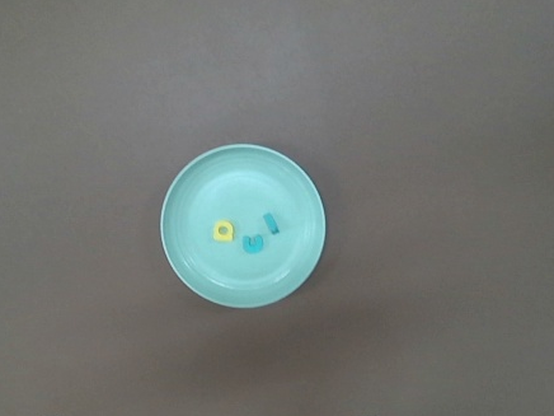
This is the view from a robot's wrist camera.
I'm wondering how far the point at column 178, row 80 is from the point at column 342, row 211. Answer in centimetres. Digits only. 25.5
For the log: distance between the point at column 536, row 56 and the point at column 464, row 185? Answer in centimetres. Digits only. 16.8
Please tell me the depth of the point at column 464, row 185 as seen from the camera. Answer in centimetres. Digits only. 62.4
The point at column 342, row 211 closer than 100 cm to the lens? yes
Checking: how far is the point at column 178, row 80 from my camera right now? Answer in centimetres. Digits only. 59.6
How far is the point at column 369, row 59 from me, looking through this camera? Answer in centimetres. Digits only. 60.3
In this picture, how far from the camera is the point at column 536, row 56? Answer in centimetres. Digits only. 61.1
Measure the point at column 369, row 59 to the point at column 314, row 38, straight line. Answer in centimetres. Digits only. 6.9
